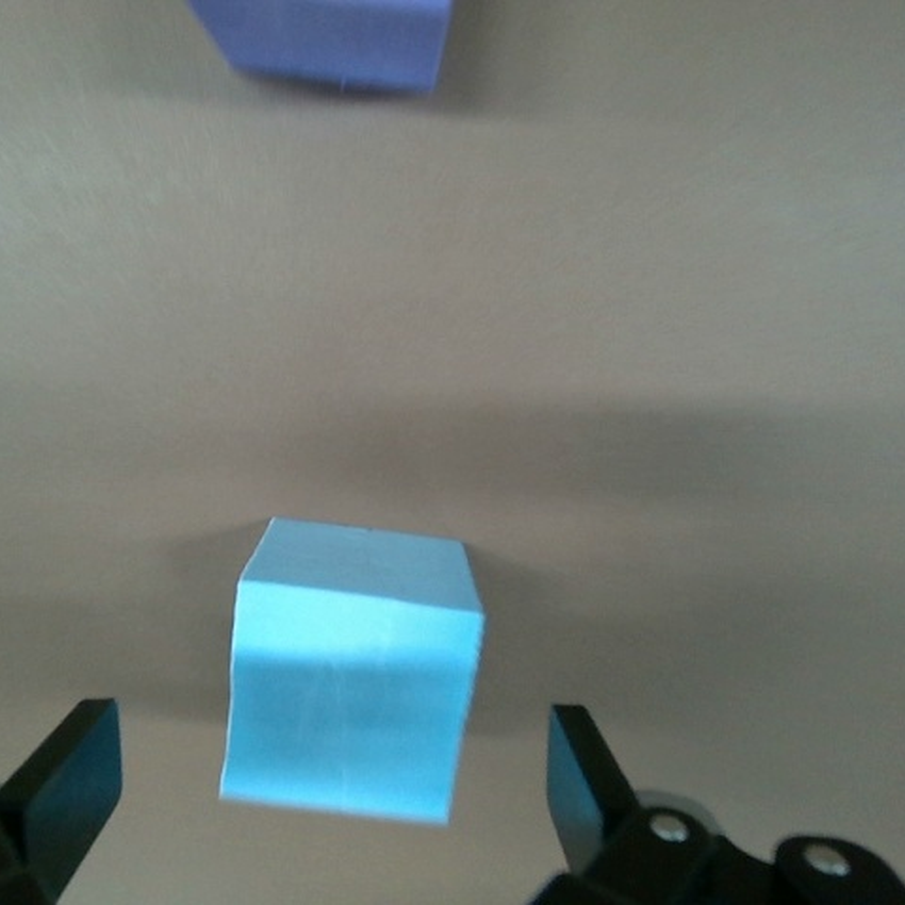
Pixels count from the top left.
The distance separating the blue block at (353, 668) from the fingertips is 15 mm.
